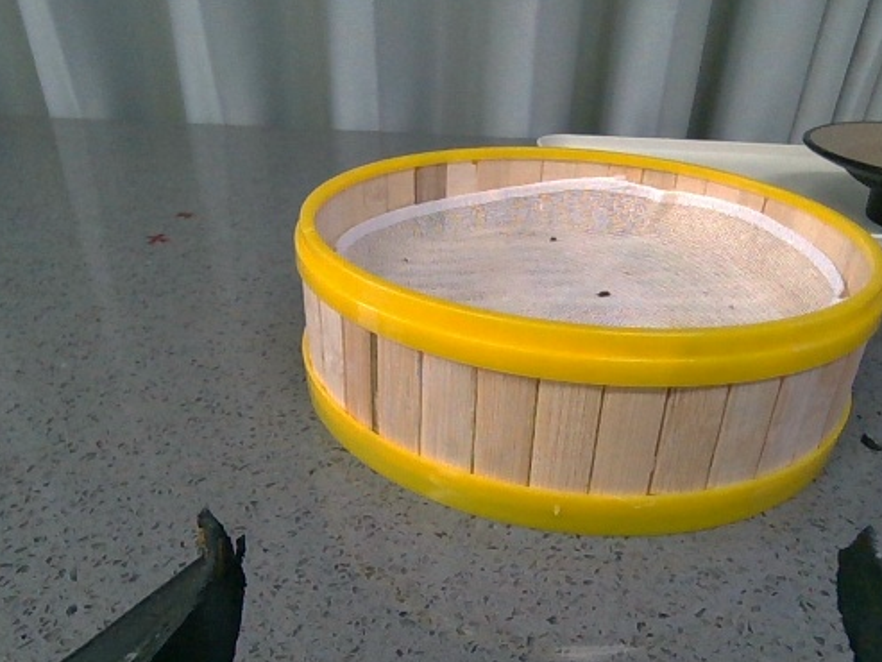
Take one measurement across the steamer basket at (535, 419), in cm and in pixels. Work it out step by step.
Physical span ≈ 17.9 cm
Opposite edges: (307, 311), (856, 372)
Apparent span = √((856 − 307)² + (372 − 311)²) = 552 px
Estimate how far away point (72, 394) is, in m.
0.270
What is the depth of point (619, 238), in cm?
36.3
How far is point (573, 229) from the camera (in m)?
0.370
